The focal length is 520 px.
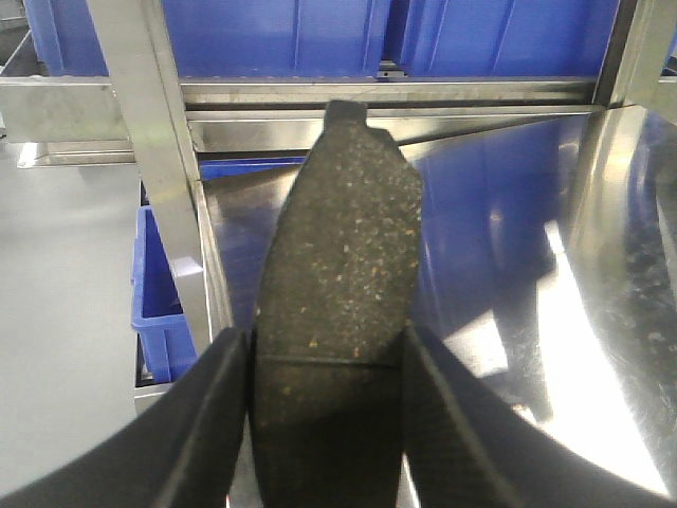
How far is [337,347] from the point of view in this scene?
0.377 ft

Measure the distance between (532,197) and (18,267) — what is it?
71.02 inches

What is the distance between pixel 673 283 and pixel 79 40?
0.649 meters

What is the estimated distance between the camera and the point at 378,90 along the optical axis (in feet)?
2.182

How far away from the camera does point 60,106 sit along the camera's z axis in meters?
0.574

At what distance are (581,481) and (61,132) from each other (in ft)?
2.089

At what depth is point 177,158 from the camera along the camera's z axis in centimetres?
59.2

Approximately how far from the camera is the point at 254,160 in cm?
64.1

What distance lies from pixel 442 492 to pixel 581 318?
0.373 meters

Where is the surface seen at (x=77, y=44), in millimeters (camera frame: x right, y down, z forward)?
(-286, -215, 605)

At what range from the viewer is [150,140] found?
572 mm

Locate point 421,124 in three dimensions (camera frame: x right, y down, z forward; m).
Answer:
(0.121, -0.137, 0.665)

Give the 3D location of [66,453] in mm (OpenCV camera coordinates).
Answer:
(-608, 518, 1229)

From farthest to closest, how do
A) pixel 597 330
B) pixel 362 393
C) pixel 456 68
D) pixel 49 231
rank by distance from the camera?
pixel 49 231, pixel 456 68, pixel 597 330, pixel 362 393

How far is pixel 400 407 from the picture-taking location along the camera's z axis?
11.6 centimetres

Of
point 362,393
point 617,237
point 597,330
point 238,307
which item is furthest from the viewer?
point 617,237

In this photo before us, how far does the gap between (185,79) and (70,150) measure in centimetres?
16.0

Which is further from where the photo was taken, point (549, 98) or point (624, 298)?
point (549, 98)

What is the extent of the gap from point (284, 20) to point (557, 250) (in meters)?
0.439

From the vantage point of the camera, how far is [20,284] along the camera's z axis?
5.719 feet

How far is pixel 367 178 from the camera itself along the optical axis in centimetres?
11.9

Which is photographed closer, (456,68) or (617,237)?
(617,237)
